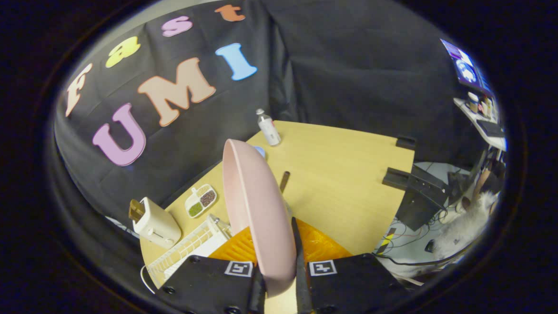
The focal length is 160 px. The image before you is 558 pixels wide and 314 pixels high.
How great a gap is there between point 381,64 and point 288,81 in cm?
71.4

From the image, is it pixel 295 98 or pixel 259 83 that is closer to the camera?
pixel 259 83

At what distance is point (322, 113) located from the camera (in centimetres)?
120.1

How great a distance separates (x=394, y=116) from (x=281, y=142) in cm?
74.4

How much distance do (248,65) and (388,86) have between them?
0.898 metres

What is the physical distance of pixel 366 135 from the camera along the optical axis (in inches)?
21.11

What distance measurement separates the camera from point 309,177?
19.97 inches

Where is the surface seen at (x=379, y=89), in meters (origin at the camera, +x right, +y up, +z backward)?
(0.609, 0.483, -0.727)

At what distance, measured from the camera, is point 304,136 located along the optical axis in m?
0.729

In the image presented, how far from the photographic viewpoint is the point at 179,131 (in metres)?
0.735

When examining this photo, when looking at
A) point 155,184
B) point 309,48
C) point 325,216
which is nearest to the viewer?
point 325,216

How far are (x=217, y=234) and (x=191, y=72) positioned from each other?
928 millimetres

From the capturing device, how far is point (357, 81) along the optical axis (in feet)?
2.646

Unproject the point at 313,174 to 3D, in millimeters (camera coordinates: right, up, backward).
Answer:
(115, -66, -513)

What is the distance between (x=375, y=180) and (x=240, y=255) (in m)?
0.419

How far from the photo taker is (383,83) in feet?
2.208

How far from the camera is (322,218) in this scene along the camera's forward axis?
1.190 ft

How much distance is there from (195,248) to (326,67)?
1333 mm

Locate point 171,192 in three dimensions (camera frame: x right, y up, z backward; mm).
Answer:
(-657, -245, -768)

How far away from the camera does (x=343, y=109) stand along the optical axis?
1.042 meters

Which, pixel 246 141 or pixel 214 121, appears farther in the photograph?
pixel 246 141

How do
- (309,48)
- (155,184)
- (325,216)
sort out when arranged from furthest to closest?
(309,48) > (155,184) > (325,216)

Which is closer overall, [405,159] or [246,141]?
[405,159]
